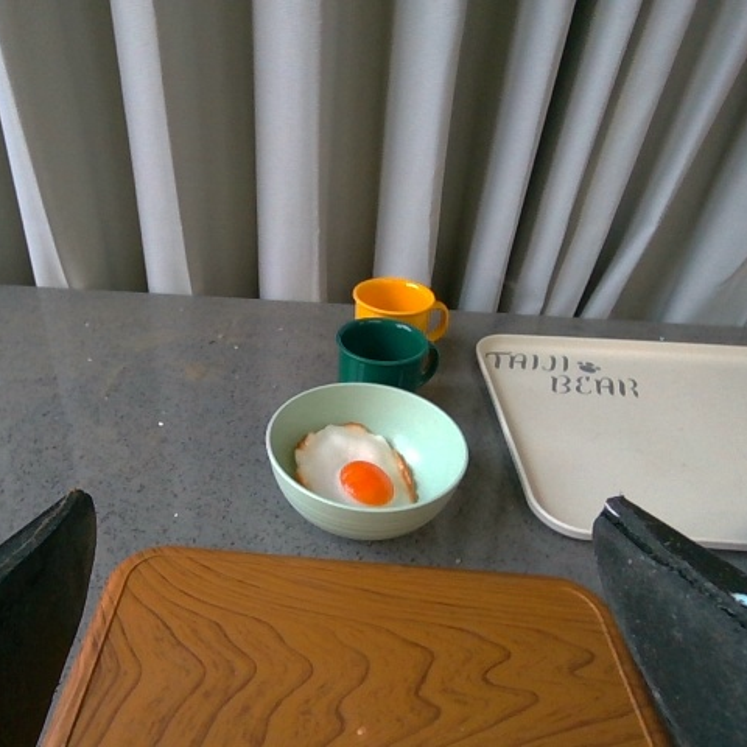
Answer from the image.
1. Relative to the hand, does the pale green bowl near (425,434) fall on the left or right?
right
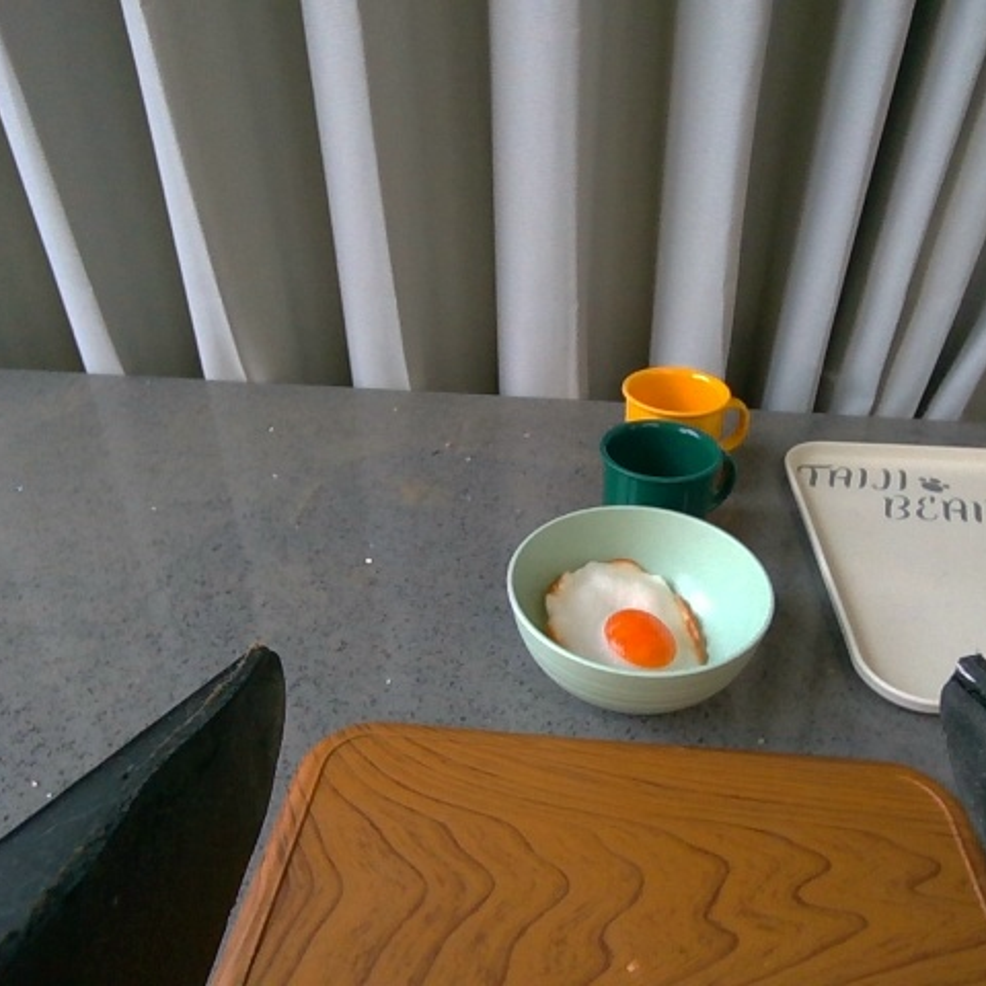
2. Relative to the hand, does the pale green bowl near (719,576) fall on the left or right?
right
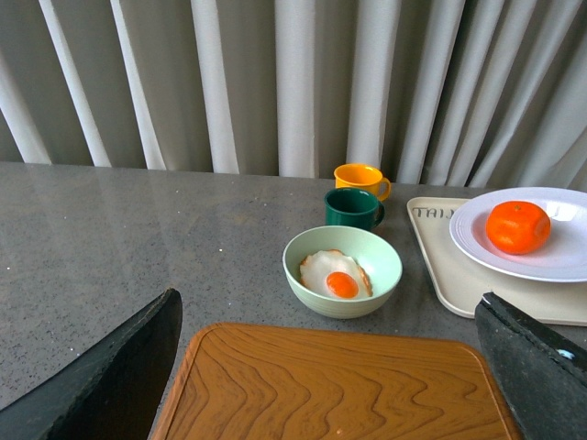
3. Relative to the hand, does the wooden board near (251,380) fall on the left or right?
left
